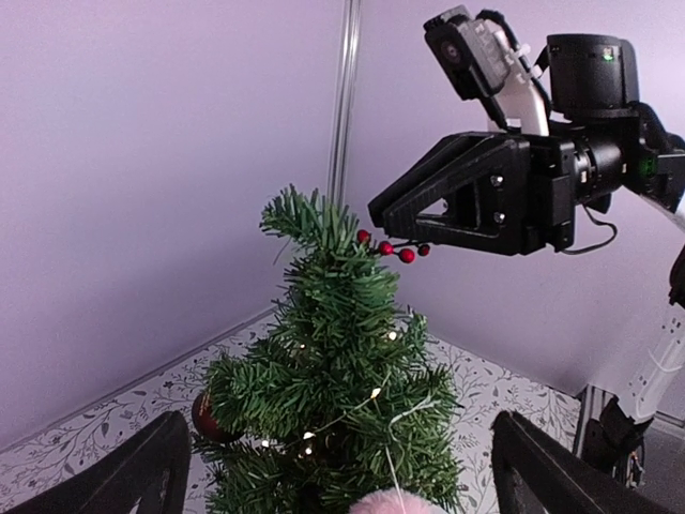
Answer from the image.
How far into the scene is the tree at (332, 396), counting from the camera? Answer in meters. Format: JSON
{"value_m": 0.219}
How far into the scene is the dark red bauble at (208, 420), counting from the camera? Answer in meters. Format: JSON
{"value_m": 0.242}
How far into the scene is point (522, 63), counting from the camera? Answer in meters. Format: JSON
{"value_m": 0.176}
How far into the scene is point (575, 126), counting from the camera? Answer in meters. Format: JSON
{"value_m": 0.214}
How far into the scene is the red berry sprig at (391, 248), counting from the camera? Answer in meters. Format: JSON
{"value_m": 0.197}
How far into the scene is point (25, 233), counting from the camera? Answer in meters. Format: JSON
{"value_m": 0.376}
